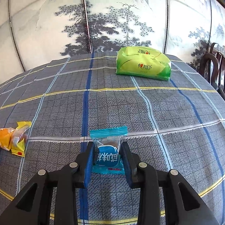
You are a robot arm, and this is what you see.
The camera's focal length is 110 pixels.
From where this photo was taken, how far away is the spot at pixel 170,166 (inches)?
about 4.2 inches
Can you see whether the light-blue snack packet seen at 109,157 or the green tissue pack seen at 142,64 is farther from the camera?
the green tissue pack
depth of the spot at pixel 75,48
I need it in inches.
about 19.5 inches
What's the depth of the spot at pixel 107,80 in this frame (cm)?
about 23.5 centimeters
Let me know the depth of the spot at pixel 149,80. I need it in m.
about 0.236 meters
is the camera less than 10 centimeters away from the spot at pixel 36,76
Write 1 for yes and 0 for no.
0
